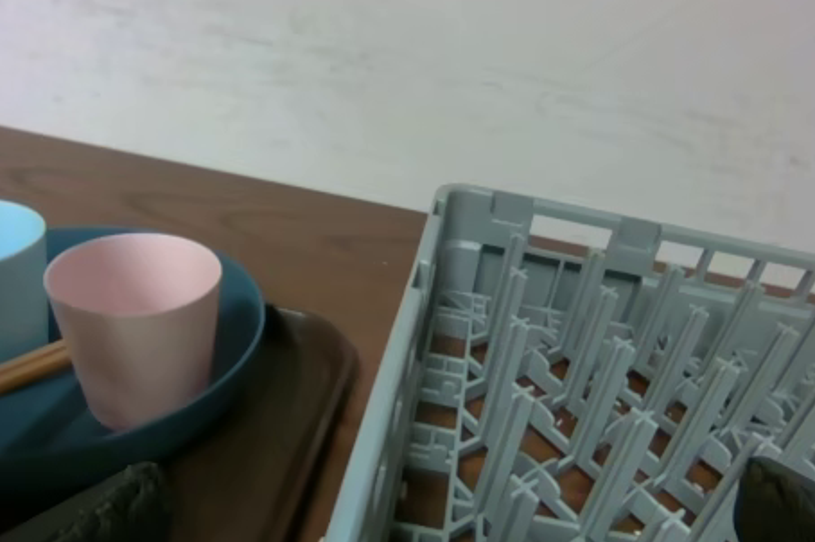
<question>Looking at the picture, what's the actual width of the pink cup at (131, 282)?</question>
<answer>About 6.8 centimetres, judging by the image.</answer>
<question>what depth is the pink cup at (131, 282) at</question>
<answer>Roughly 30.2 centimetres.</answer>
